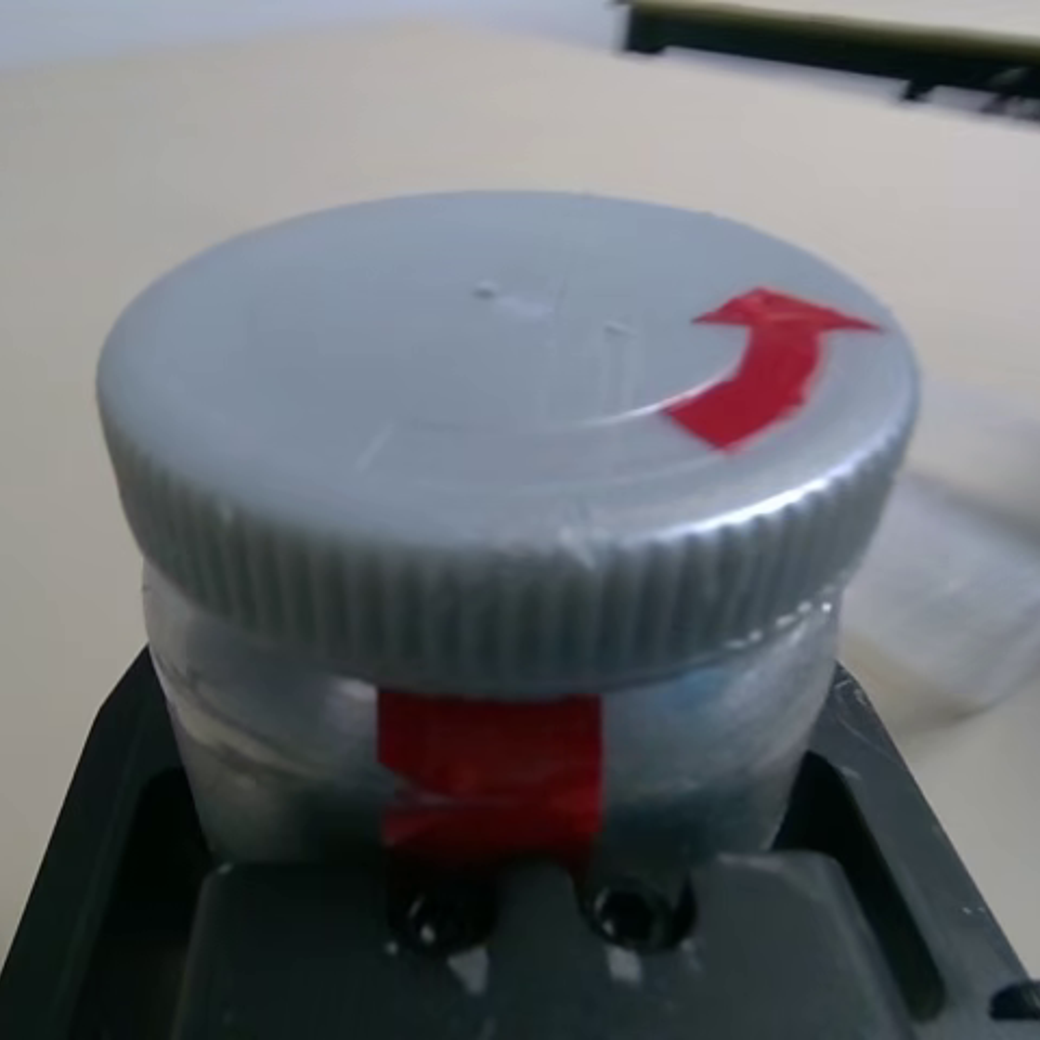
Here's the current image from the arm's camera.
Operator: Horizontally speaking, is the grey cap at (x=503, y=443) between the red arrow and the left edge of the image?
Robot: Yes.
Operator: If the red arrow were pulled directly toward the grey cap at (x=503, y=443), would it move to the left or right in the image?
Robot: Left.
